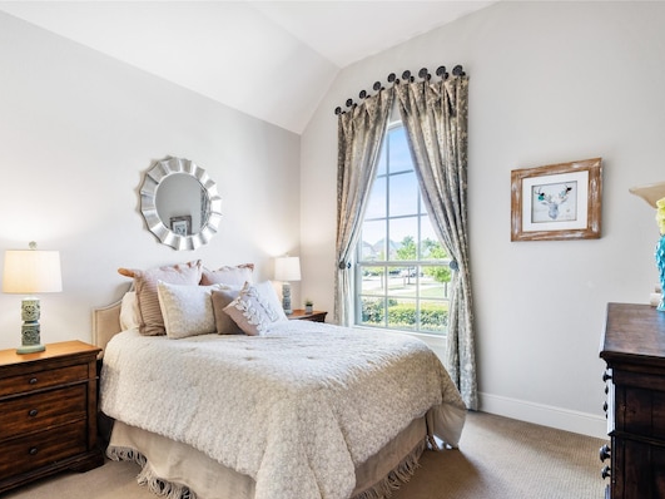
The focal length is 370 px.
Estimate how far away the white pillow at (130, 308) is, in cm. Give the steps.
Edges: (125, 292), (130, 329)
Physical size ≈ 27.3 cm
Size in the image = √((130 - 125)² + (329 - 292)²) = 37 px
Distance = focal length · physical size / size in the image = 370 · 27.3 / 37 = 273.0 cm
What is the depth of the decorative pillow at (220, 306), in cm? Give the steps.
Edges: (223, 288), (229, 335)
Physical size ≈ 32.1 cm
Size in the image = √((229 - 223)² + (335 - 288)²) = 47 px
Distance = focal length · physical size / size in the image = 370 · 32.1 / 47 = 252.7 cm
